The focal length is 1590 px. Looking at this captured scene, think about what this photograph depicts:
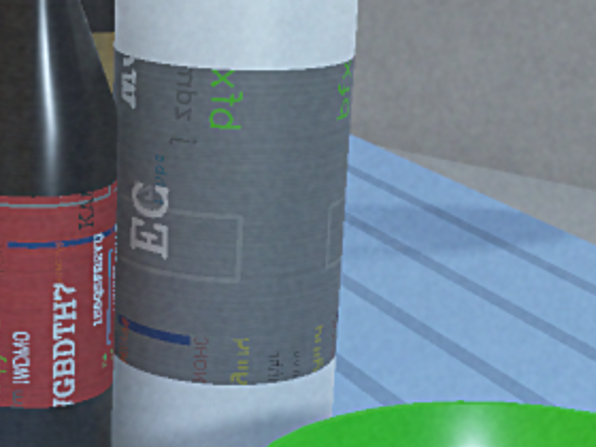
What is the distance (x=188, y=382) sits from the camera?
0.576 meters

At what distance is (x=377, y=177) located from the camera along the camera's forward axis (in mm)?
1063

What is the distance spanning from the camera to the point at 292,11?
21.43 inches

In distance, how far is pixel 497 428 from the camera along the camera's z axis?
1.711 feet

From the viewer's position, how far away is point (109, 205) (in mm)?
546

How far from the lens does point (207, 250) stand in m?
0.562
